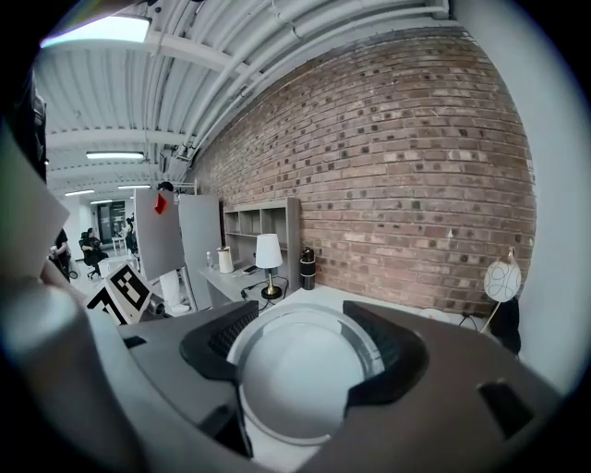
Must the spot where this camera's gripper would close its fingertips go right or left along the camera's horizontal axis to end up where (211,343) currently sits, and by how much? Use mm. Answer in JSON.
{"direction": "left", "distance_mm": 35}

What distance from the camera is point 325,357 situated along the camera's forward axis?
2.56 inches

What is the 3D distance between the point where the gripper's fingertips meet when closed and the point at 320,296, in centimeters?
74.9

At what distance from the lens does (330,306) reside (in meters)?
0.677

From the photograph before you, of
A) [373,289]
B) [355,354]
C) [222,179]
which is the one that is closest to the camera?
[355,354]

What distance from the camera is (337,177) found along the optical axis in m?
0.752

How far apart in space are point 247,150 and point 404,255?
5.074ft

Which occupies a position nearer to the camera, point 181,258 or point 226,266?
point 226,266

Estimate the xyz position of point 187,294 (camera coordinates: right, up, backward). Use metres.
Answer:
(-1.334, -0.711, -1.339)

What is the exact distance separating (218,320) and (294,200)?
2.832 feet

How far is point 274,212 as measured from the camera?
106.3 centimetres

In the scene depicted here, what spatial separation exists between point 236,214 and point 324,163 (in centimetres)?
100.6

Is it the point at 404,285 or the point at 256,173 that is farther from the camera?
the point at 256,173

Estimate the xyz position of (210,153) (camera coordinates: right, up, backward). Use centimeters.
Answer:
(-148.3, 135.4, -190.0)

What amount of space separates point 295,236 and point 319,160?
508 millimetres

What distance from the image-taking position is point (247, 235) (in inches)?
42.34

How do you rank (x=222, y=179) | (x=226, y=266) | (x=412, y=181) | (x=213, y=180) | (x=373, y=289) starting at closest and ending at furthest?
(x=412, y=181) < (x=373, y=289) < (x=226, y=266) < (x=222, y=179) < (x=213, y=180)

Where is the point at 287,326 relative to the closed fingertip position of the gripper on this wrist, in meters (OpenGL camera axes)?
(0.000, -0.006, 0.026)

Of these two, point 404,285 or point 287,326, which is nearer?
point 287,326

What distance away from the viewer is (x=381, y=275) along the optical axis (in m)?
0.669

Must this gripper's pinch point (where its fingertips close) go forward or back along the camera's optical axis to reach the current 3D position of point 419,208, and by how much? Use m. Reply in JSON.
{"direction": "forward", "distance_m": 0.416}

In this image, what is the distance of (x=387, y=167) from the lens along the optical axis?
0.583 meters

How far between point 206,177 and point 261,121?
1.595 meters

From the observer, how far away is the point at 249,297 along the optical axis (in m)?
0.788

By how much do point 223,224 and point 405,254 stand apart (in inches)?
76.16

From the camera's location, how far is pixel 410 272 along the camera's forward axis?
57.7cm

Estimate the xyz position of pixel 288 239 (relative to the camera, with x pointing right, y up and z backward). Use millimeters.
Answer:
(-65, -29, -860)
